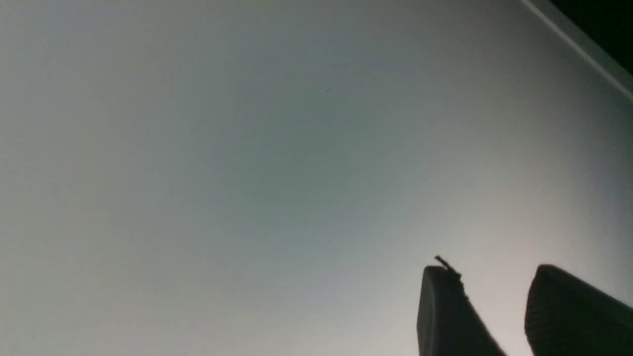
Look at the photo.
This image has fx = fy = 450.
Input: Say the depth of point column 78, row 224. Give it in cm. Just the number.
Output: 30.8
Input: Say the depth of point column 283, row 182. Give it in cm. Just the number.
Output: 36.1
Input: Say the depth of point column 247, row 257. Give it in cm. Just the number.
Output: 33.7
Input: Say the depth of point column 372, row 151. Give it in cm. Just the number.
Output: 39.5
